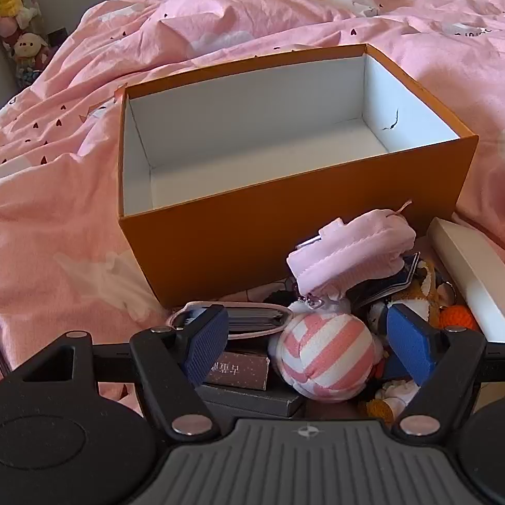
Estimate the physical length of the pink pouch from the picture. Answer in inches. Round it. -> roughly 3 inches
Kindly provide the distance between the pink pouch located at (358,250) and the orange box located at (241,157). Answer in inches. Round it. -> roughly 11 inches
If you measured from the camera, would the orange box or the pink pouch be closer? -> the pink pouch
